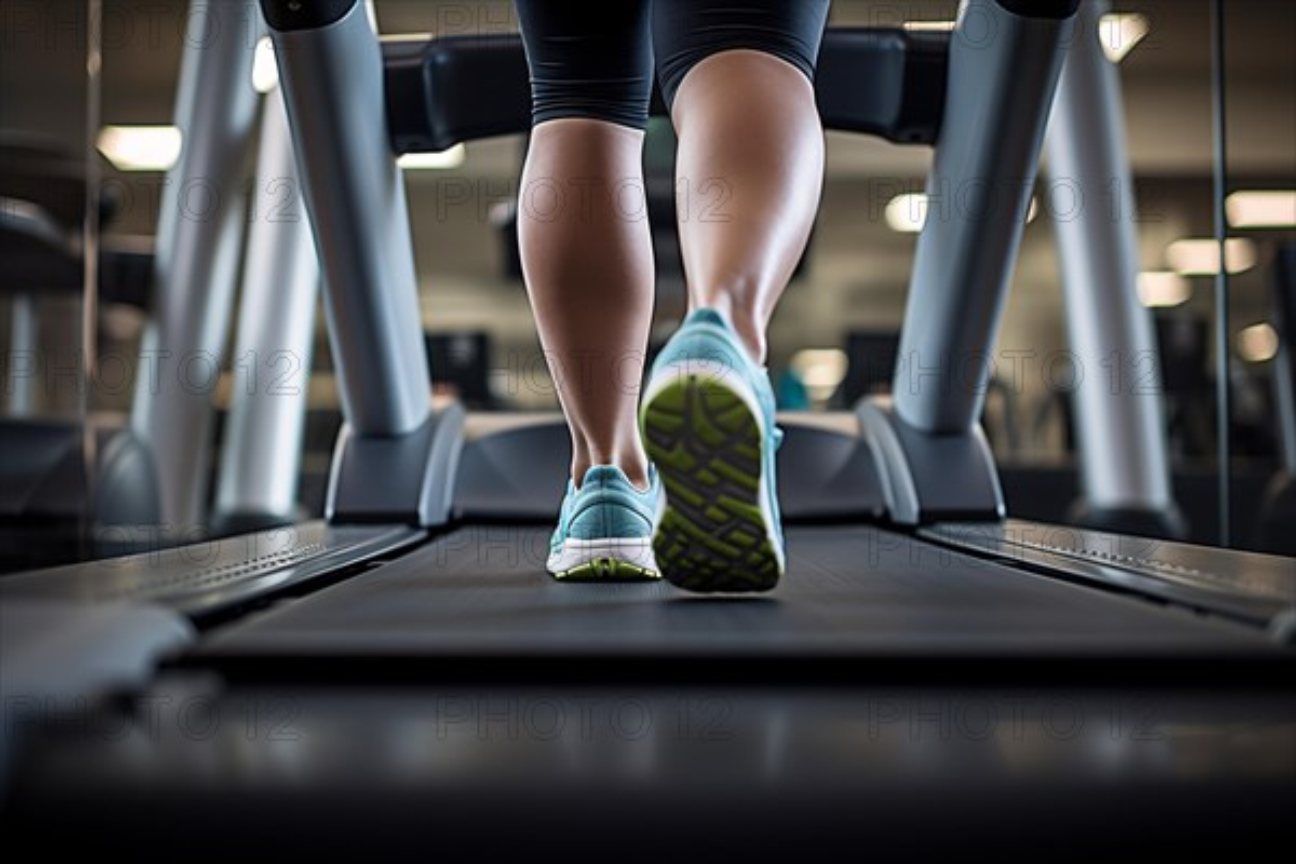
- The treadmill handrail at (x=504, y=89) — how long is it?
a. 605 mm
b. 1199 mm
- a
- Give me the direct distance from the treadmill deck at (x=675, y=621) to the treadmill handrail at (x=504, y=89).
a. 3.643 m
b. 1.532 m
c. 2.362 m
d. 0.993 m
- d
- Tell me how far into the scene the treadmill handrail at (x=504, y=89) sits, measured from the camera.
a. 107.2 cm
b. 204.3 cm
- b
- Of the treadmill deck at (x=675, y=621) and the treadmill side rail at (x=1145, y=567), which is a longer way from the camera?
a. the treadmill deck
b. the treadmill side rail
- b
